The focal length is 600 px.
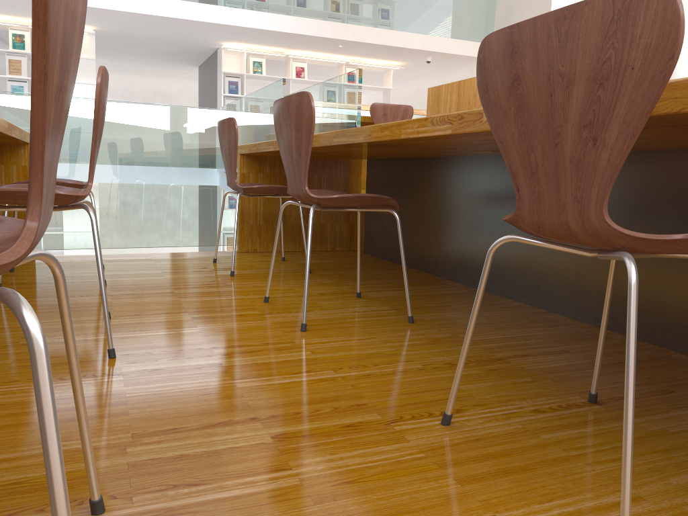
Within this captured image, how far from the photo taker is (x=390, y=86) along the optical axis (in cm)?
1002

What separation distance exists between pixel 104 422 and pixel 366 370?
0.59 metres

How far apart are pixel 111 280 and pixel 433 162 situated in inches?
60.1

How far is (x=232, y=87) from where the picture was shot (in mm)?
9031

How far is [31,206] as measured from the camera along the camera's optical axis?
451mm

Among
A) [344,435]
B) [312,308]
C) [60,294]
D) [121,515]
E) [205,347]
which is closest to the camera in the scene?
[60,294]

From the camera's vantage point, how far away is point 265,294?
2.26 metres

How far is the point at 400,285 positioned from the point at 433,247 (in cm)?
39

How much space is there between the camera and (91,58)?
26.7 ft

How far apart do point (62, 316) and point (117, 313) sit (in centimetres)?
126

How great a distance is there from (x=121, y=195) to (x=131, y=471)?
248cm

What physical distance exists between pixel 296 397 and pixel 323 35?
772cm

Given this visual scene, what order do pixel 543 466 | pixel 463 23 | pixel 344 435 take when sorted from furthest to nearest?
pixel 463 23, pixel 344 435, pixel 543 466

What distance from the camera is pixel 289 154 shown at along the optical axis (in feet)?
6.17

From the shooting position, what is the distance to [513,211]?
2289 millimetres

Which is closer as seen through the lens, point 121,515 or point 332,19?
point 121,515

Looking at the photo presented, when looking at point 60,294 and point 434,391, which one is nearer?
point 60,294

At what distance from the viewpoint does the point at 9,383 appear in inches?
49.3

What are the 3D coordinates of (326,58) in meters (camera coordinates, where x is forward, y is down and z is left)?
(9.32, -3.12, 0.28)

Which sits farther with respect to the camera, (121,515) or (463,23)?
(463,23)

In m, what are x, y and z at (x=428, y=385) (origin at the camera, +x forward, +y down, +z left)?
(1.32, 0.28, -0.19)

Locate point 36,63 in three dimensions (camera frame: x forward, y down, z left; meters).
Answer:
(0.40, -0.13, 0.20)

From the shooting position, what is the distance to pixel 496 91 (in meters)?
0.96
